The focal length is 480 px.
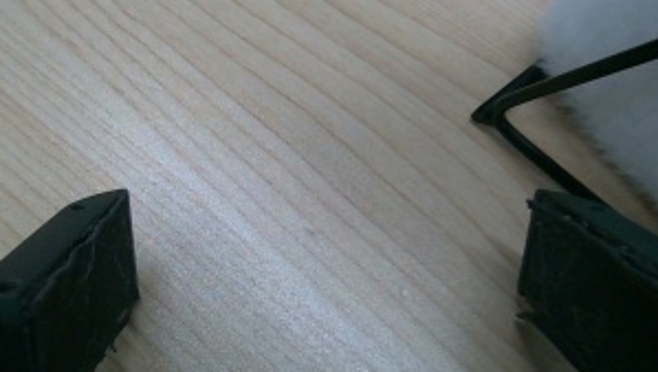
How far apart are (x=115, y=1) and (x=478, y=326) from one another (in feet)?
0.433

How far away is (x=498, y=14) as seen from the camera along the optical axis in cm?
14.7

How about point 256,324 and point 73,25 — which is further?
point 73,25

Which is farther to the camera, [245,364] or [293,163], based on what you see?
[293,163]

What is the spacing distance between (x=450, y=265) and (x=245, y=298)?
4.6 cm

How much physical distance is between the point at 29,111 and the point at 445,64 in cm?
11.2

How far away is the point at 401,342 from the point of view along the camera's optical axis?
0.100 m

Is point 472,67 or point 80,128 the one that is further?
point 472,67

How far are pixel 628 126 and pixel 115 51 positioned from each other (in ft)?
0.420

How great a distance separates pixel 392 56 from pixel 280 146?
1.72 inches

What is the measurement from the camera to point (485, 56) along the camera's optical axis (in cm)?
13.9

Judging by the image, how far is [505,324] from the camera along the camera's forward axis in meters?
0.104

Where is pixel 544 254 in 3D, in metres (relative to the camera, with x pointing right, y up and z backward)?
(0.036, -0.012, -0.085)

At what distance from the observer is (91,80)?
0.123m

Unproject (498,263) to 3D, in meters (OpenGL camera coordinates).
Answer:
(0.037, -0.017, -0.110)

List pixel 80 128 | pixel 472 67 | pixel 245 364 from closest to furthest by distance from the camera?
1. pixel 245 364
2. pixel 80 128
3. pixel 472 67

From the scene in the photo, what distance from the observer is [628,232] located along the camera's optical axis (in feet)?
0.243

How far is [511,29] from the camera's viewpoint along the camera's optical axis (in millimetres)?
145

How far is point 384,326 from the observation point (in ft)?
0.332

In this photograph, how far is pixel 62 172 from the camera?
0.110 m

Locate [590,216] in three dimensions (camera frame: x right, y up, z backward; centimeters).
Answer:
(4.1, -0.5, -7.8)

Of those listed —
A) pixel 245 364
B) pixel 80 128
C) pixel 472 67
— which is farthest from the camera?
pixel 472 67

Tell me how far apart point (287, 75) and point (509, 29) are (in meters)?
0.068
